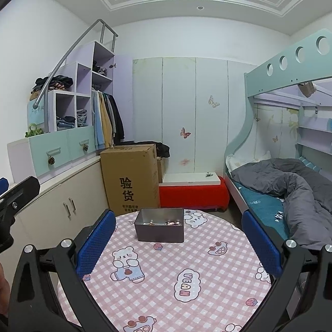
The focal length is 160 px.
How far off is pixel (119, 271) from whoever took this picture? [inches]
12.9 in
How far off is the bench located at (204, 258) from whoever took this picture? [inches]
14.2 in
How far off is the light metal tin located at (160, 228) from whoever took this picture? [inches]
16.5 in
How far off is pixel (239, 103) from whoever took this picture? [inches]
65.3 in
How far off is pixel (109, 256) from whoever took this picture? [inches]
14.8 in
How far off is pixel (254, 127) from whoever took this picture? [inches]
67.4 in
